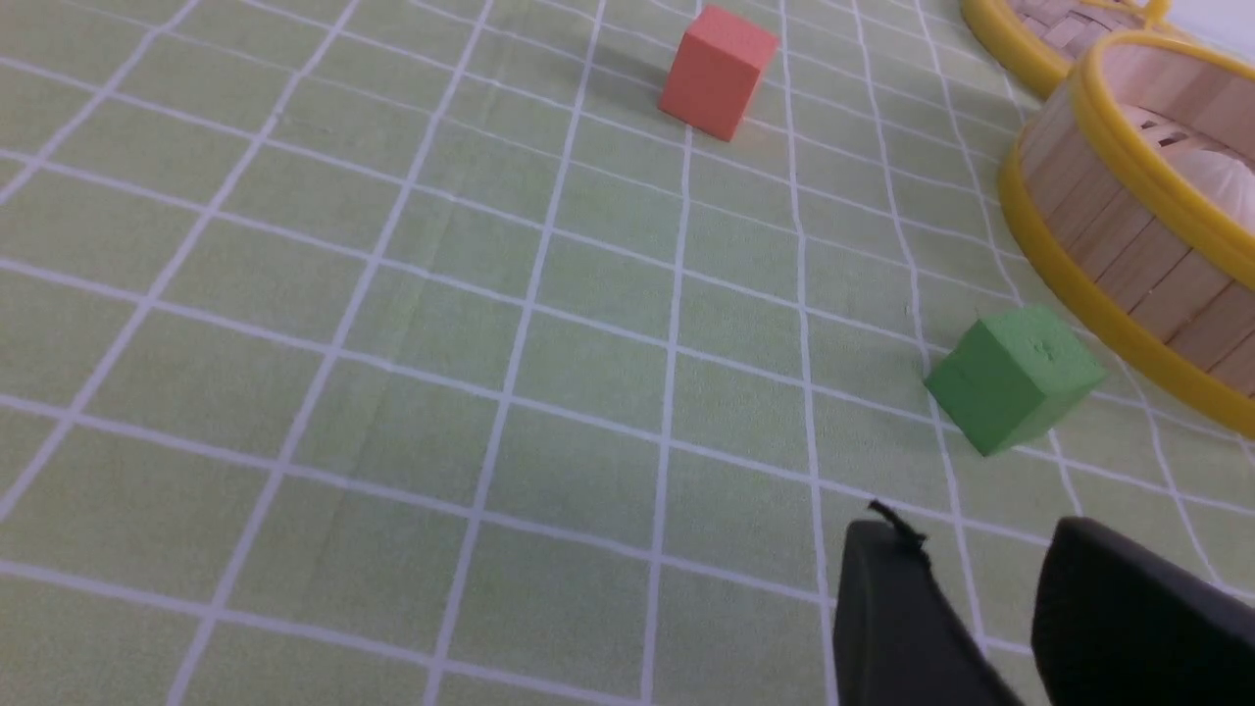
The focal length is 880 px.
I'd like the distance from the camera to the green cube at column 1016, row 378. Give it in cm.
approximately 28.4 cm
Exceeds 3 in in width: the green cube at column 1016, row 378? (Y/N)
N
